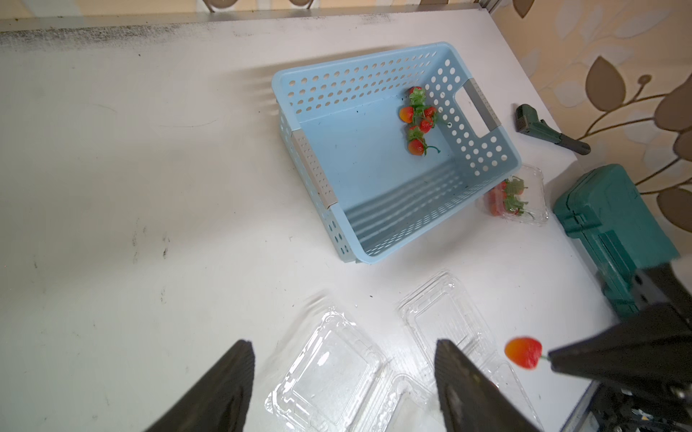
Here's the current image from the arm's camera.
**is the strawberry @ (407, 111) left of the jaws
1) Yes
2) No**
2

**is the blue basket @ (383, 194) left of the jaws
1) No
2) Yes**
1

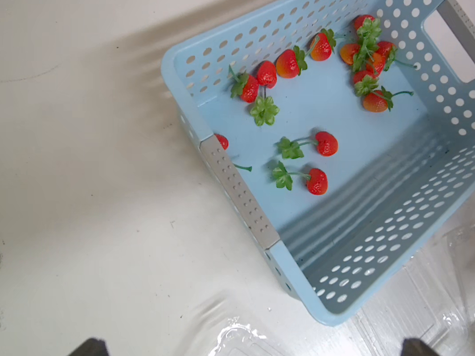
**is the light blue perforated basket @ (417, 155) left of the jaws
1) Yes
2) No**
2

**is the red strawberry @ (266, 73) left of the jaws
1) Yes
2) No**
2

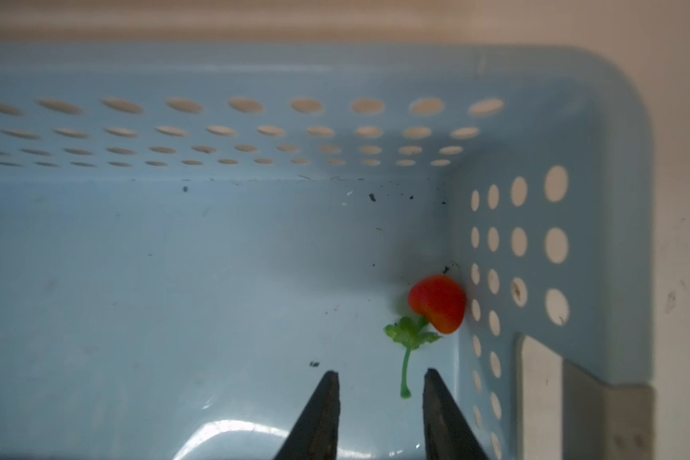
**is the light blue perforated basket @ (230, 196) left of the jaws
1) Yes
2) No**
1

